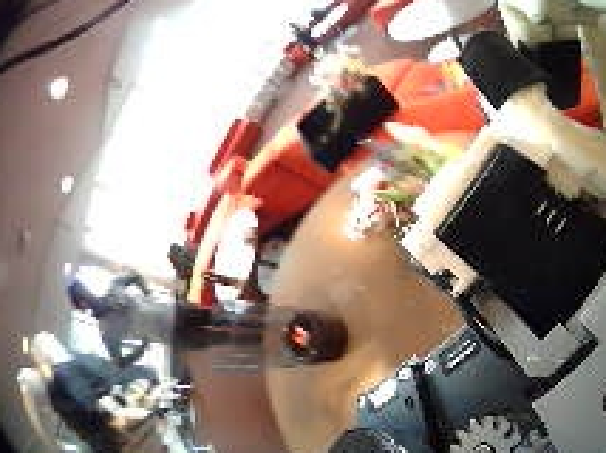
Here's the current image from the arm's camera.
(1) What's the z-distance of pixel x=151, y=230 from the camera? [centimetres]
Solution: 453.7 centimetres.
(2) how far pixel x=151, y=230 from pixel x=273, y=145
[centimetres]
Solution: 454.0 centimetres.
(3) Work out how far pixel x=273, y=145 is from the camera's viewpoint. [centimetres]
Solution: 153.6 centimetres.
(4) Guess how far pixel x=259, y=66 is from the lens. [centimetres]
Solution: 446.1 centimetres.
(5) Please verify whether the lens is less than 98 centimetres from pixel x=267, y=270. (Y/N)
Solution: N.
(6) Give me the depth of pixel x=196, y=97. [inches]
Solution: 163.3 inches.
